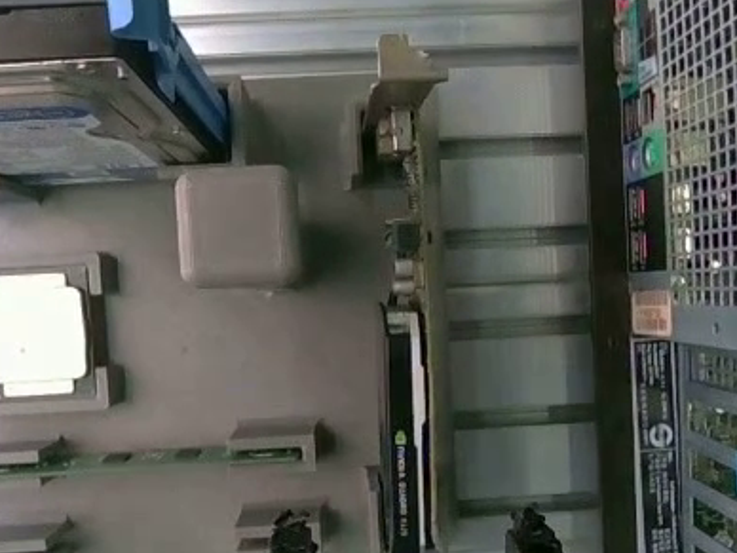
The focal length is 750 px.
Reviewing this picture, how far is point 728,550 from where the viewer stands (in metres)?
0.267

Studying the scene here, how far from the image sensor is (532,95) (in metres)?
0.333

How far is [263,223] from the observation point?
0.601 ft

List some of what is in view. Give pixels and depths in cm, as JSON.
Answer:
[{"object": "grey tray", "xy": [198, 381], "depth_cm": 32.1}, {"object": "gpu", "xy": [409, 426], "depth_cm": 24.8}]

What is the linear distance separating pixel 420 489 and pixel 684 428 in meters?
0.130

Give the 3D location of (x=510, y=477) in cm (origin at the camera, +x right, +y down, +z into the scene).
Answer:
(6.3, 9.0, 32.9)

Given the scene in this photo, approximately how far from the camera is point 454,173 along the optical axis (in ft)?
1.089

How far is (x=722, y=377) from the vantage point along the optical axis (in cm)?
24.7

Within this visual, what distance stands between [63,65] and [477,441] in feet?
0.753

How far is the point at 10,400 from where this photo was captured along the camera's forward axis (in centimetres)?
30.6

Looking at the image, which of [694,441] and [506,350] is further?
[506,350]

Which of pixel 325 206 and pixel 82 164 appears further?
pixel 325 206

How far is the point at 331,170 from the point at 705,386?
173mm

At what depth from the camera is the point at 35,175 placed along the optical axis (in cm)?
29.1

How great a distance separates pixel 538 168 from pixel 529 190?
0.43 inches

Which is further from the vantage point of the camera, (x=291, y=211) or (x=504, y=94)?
(x=504, y=94)

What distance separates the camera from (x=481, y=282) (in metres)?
0.331

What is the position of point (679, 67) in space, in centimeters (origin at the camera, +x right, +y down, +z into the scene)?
(10.8, -7.3, 26.3)
